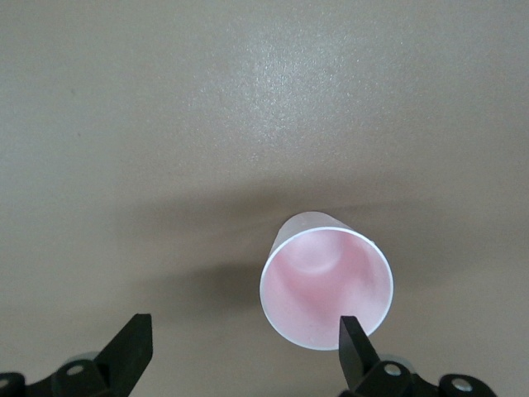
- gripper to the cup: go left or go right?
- Looks like right.
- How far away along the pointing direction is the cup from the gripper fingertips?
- 9.1cm or so.
